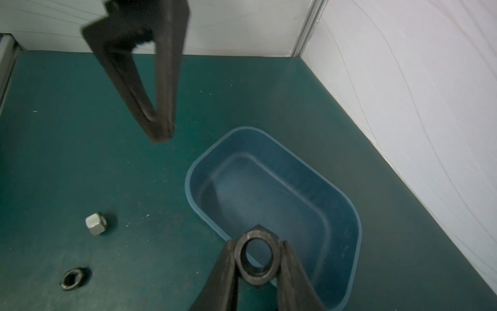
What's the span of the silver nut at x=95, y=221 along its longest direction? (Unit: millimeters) 25 millimetres
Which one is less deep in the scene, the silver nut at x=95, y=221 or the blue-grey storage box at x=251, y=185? the silver nut
